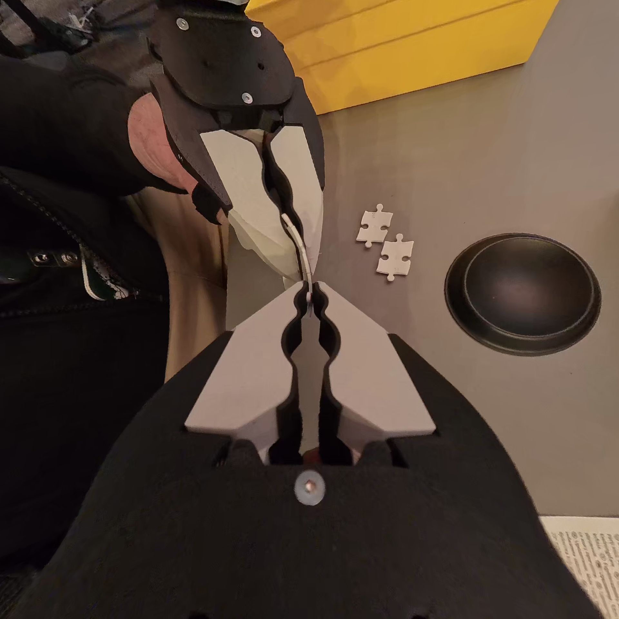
> From this vantage point, how far off is pixel x=551, y=347? Answer in a sentence.
I'd estimate 16.7 centimetres.
> Report the depth value at pixel x=177, y=145. Tell me briefly.
Looks like 13.1 centimetres.
> How far apart, point to point, are pixel x=21, y=544 and pixel x=520, y=96? Answer in a sentence.
They're about 48.7 centimetres apart.
